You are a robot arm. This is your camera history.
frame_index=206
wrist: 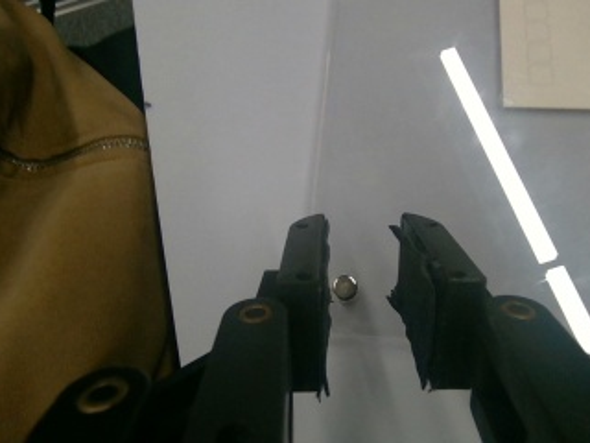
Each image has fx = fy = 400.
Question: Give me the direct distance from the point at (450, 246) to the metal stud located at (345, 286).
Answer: 5.7 centimetres

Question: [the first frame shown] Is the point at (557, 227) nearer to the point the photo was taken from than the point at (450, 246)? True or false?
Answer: False

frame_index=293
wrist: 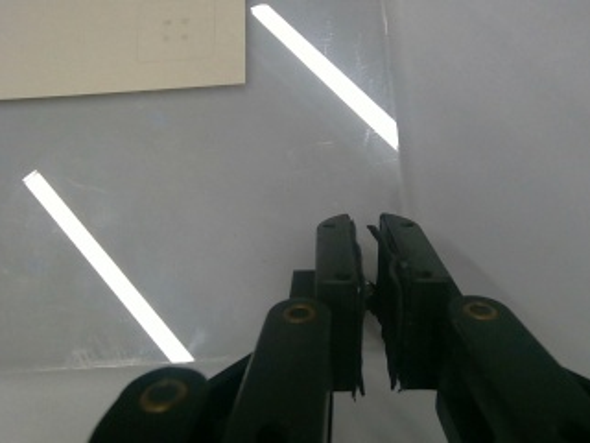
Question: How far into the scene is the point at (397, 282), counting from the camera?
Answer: 7.9 centimetres

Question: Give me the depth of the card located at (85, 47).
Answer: 14.4 centimetres

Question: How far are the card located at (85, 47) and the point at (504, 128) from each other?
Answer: 14.4 centimetres

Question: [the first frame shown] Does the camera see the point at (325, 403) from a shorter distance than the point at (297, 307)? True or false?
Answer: False

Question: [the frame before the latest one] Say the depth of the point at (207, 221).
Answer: 15.2 centimetres

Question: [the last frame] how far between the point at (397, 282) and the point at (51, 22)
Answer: 15.1 centimetres

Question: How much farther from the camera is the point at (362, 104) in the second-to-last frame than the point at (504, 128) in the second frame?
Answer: 3.4 centimetres

